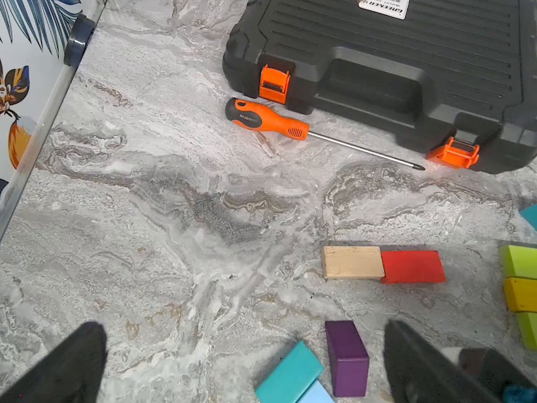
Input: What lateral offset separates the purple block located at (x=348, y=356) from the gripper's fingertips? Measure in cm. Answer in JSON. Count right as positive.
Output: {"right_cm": 9.3}
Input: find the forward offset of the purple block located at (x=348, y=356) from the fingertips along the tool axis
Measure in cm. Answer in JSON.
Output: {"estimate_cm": 10.7}
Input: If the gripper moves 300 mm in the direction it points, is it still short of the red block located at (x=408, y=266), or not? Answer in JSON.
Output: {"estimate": false}
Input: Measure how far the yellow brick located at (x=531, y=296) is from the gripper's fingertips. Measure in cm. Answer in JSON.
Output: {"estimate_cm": 35.7}
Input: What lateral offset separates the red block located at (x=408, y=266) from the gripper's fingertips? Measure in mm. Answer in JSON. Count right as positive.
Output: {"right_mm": 169}
